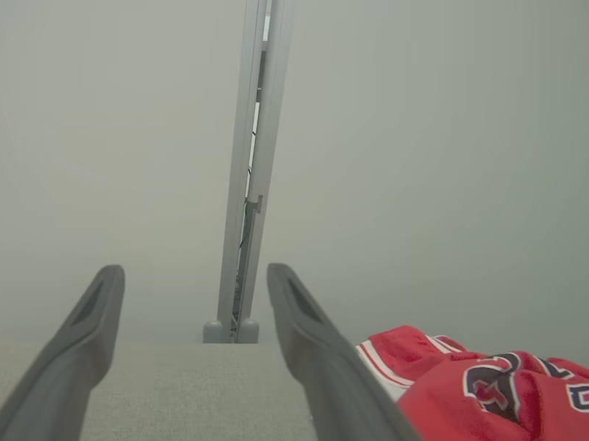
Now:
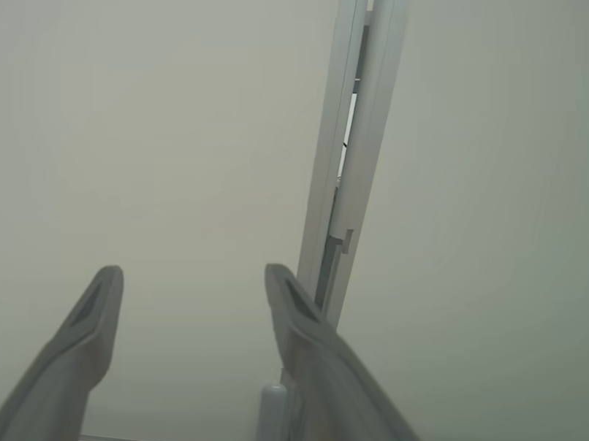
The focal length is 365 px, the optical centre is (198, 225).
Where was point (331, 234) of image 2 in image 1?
[249, 200]
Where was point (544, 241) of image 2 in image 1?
[391, 201]
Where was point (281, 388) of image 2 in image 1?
[218, 324]
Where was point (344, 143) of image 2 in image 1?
[253, 132]
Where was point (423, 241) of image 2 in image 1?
[311, 203]
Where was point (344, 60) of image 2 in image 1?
[250, 76]
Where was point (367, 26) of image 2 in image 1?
[264, 51]
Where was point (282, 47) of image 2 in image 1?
[208, 66]
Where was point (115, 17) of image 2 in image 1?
[89, 39]
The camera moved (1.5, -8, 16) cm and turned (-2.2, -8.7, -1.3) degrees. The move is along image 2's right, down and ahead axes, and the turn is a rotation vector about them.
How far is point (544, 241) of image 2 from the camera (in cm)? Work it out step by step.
Same point in image 1: (391, 201)
Lens distortion: too large to triangulate
Depth ≈ 44.7 cm
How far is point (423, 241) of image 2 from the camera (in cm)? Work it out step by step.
Same point in image 1: (311, 203)
Lens distortion: small
With the camera's turn undone = (311, 203) rotated by (2.2, 8.7, 1.3) degrees = (376, 190)
Disparity in y = 190 − 241 = -51 px
Pixels from centre = 190 − 225 = -35 px
Depth = (focal length × move down − pixels from centre × move ahead) / disparity = (365 × (-8) − (-35) × 16) / (-51) = (-2920 − (-560)) / (-51) = -2360 / (-51) = 46.3 cm
